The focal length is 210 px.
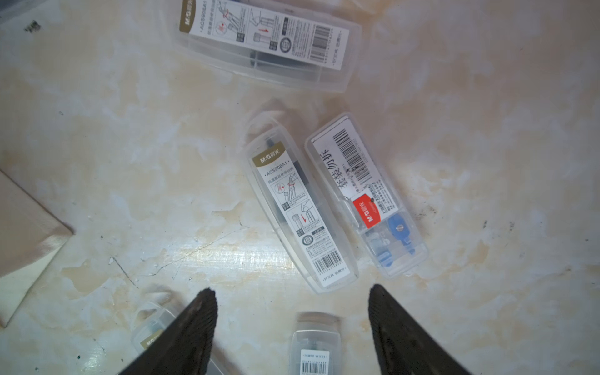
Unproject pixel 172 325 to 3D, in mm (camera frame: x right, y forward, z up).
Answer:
(-42, 73, -46)

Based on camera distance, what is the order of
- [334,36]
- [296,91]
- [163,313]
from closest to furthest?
1. [334,36]
2. [296,91]
3. [163,313]

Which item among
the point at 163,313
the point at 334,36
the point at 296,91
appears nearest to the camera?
the point at 334,36

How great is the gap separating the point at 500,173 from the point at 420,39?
121 mm

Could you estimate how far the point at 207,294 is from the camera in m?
0.089

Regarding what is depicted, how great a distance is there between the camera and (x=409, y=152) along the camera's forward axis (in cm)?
17.1

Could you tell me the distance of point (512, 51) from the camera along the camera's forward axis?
16.0 centimetres

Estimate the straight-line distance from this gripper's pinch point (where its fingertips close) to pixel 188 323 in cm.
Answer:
4.3

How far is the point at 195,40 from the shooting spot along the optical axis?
0.484ft

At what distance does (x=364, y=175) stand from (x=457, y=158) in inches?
3.26

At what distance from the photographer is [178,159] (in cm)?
17.4

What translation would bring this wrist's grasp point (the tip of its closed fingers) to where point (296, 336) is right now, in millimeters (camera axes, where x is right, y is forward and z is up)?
(3, 91, -77)

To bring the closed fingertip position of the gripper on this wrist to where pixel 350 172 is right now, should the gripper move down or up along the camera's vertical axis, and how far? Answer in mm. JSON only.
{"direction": "up", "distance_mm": 57}

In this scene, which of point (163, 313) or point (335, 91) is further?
point (163, 313)

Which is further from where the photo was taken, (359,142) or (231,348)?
(231,348)

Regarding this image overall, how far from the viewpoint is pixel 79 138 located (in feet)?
0.566

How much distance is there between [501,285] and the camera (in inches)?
7.39

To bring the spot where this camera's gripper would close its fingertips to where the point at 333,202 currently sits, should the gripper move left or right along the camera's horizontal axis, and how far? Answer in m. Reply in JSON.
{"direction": "right", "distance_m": 0.032}

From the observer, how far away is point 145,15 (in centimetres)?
15.7

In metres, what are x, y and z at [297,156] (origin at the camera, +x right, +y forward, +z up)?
(0.003, 0.161, 0.018)

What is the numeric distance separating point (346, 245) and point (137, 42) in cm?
22.2

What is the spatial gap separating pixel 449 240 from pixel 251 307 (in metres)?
0.186

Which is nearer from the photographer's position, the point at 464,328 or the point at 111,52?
the point at 111,52

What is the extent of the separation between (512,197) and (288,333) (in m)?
0.226

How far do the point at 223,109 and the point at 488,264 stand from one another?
259 millimetres

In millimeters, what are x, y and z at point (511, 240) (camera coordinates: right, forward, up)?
(189, 181, -47)

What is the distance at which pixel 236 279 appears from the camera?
0.191 meters
